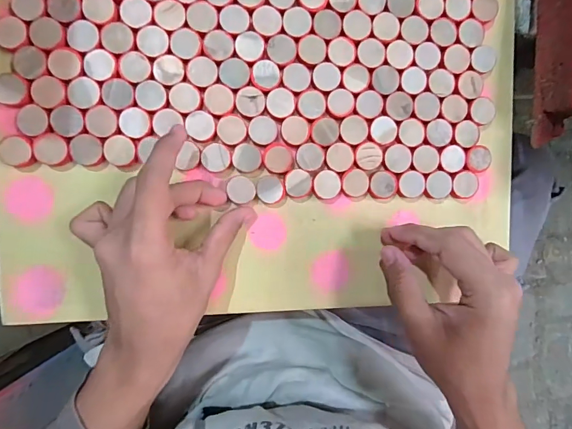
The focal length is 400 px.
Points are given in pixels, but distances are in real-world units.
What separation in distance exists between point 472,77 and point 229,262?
241mm

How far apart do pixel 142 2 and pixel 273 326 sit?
295mm

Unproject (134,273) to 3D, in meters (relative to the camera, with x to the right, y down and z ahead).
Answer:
(-0.086, 0.033, 0.235)

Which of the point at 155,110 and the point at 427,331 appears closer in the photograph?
the point at 427,331

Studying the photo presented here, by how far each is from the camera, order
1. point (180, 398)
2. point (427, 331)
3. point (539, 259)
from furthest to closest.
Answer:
point (539, 259) > point (180, 398) > point (427, 331)

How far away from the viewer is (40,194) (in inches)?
12.00

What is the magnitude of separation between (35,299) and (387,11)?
0.340 metres

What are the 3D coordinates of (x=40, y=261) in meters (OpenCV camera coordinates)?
(-0.180, 0.035, 0.309)

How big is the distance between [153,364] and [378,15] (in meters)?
0.295

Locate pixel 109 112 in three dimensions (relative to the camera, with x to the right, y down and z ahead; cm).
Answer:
(-12.5, -7.3, 29.5)

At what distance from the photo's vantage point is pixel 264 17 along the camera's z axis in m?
0.299

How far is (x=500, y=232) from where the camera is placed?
0.336 meters

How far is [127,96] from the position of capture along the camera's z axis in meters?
0.296

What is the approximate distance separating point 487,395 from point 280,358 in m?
0.194

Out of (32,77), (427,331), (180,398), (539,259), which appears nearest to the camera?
(427,331)

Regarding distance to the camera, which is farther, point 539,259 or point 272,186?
point 539,259

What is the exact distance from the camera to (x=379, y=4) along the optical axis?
0.996ft

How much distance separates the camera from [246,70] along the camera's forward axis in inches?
11.80

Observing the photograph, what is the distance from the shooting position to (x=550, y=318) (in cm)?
102.7

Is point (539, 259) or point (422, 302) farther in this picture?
point (539, 259)

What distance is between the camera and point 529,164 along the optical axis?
1.495 ft

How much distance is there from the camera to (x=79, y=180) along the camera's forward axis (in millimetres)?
305

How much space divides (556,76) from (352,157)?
0.163 meters
